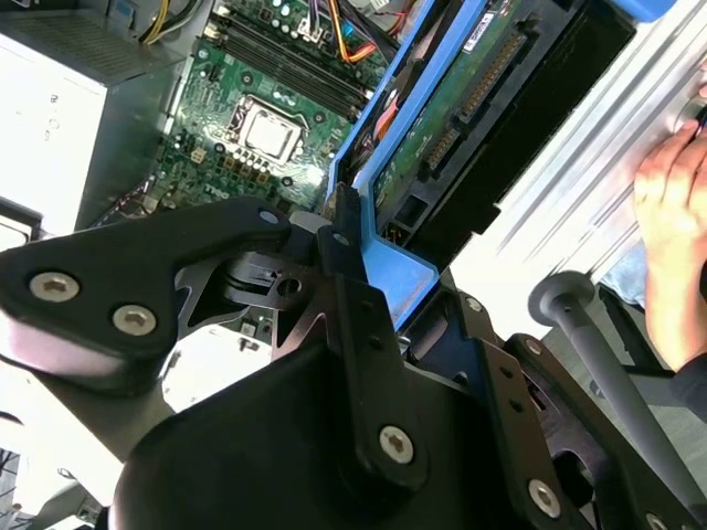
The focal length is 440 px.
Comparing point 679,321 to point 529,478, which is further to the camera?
point 679,321

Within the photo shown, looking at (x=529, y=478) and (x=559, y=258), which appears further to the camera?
(x=559, y=258)

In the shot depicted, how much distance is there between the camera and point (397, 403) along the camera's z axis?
7.0cm

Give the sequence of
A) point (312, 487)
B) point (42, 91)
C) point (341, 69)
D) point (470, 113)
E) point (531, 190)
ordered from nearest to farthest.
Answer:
point (312, 487) → point (470, 113) → point (42, 91) → point (341, 69) → point (531, 190)

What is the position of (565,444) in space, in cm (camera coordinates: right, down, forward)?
(4.8, 4.1, 9.8)

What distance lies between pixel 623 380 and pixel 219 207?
508 millimetres

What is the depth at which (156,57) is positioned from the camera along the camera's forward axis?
0.365 metres

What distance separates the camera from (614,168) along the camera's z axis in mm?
463

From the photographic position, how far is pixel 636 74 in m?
0.415

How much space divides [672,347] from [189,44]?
682 millimetres

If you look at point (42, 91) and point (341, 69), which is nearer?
point (42, 91)

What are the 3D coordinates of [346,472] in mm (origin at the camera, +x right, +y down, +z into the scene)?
(-1, 30, 61)

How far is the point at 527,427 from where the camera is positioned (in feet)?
0.265

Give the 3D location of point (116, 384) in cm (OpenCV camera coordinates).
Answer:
(-3.5, 1.8, 6.4)

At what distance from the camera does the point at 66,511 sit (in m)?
1.915

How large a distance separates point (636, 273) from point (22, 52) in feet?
2.858

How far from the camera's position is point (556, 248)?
0.515m

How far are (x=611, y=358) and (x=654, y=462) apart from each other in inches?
4.41

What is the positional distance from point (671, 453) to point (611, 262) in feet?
0.699

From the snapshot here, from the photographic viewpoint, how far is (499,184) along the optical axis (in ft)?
0.398

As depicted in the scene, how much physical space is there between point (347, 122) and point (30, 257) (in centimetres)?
38.3

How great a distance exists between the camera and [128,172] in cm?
39.8

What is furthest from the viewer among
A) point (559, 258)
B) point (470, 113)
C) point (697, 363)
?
point (697, 363)
